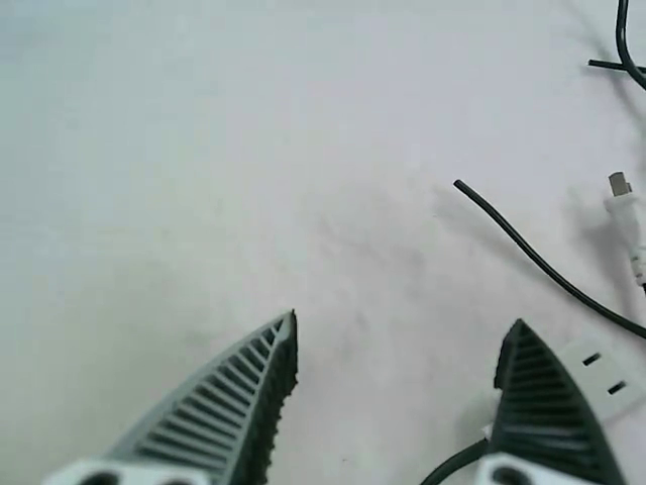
Find the depth of the spot at <272, 335>. -> 11.4 cm.
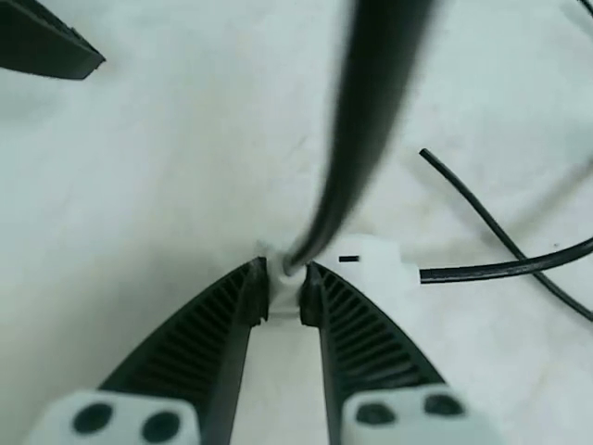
Find the depth of the white plug at <372, 264>. -> 15.1 cm.
